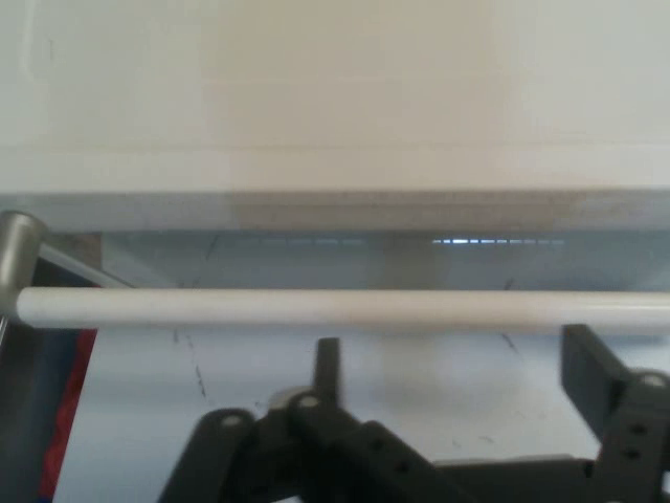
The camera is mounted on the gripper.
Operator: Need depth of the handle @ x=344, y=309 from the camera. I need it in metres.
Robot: ~0.269m.
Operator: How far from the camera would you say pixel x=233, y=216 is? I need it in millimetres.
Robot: ~296mm.
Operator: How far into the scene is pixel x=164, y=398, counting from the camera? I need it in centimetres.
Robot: ~55.4cm.
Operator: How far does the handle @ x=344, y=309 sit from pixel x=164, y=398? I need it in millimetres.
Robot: ~339mm.
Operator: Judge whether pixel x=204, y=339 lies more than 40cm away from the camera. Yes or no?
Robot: Yes.
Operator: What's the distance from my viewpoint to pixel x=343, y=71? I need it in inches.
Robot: ~11.6in.
